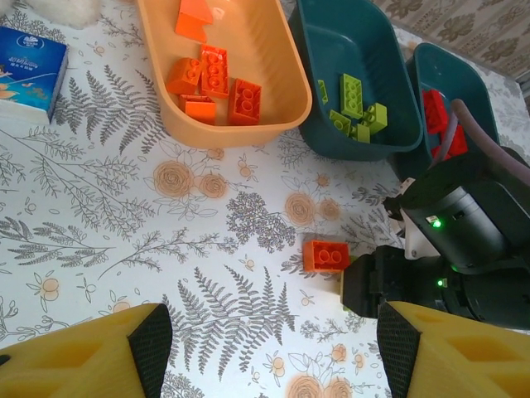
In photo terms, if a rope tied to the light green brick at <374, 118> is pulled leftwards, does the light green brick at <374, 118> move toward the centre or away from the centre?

toward the centre

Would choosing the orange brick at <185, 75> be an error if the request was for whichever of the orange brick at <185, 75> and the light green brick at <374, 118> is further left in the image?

no

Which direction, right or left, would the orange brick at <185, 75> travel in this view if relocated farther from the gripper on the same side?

left

